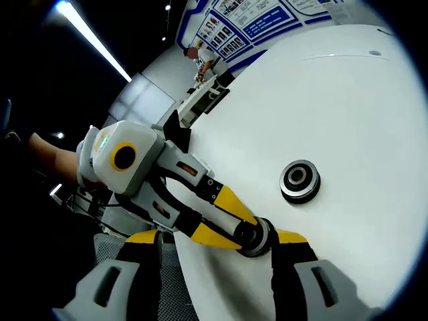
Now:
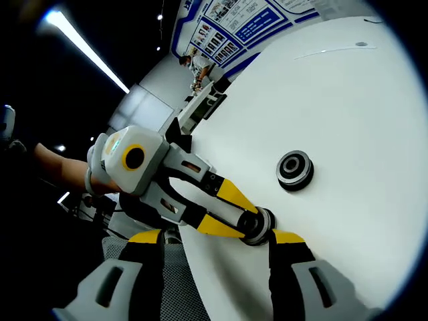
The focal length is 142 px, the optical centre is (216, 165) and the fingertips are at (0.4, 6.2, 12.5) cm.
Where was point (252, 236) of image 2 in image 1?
[250, 248]
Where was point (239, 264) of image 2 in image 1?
[234, 274]
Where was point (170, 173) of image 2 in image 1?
[165, 173]
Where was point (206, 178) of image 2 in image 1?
[203, 183]
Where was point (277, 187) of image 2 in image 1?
[279, 198]
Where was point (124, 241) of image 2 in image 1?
[116, 237]
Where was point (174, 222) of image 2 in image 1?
[166, 227]
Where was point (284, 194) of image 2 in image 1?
[286, 206]
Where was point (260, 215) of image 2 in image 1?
[259, 227]
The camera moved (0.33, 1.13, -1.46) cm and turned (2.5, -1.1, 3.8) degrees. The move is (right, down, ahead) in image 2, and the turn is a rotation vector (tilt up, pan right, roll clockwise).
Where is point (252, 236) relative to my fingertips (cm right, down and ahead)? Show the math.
In image 1: (250, 248)
Lens distortion: too large to triangulate
Depth ≈ 12.4 cm
Right of the camera ≈ 3.5 cm
Down from the camera ≈ 7.0 cm
From the fingertips = (right, down, depth) − fingertips = (3.5, 7.0, 12.4) − (0.4, 6.2, 12.5) = (3.1, 0.8, -0.1) cm
If I closed now, would that point be between the fingertips? maybe
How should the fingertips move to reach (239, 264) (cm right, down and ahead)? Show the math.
In image 1: (234, 274)
Lens distortion: too large to triangulate
Depth ≈ 13.2 cm
Right of the camera ≈ 2.6 cm
Down from the camera ≈ 11.3 cm
From the fingertips = (right, down, depth) − fingertips = (2.6, 11.3, 13.2) − (0.4, 6.2, 12.5) = (2.2, 5.1, 0.7) cm
If I closed now, would that point be between the fingertips? no
